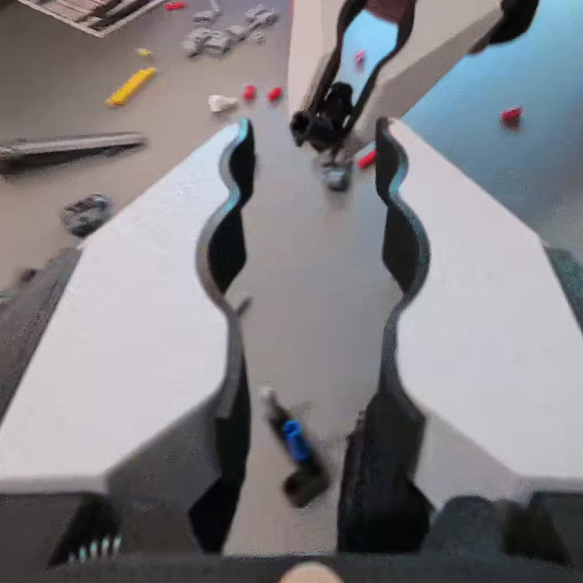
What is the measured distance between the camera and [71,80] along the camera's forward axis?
41.4 cm

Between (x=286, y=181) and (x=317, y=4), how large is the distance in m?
0.15

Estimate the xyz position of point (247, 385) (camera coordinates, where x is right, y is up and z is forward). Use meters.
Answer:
(-0.016, -0.032, 0.237)

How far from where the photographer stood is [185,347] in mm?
80

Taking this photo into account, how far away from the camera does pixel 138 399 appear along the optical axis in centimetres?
7.4

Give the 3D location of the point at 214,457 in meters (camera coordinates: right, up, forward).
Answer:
(-0.009, -0.019, 0.078)

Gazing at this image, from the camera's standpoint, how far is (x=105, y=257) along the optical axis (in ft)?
0.31

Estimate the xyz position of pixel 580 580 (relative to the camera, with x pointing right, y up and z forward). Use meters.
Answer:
(0.024, -0.023, 0.055)

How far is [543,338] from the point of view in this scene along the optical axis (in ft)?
0.26

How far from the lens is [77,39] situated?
1.493 feet

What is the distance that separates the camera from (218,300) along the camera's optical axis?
0.09 metres

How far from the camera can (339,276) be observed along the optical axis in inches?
10.26

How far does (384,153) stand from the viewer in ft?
0.39
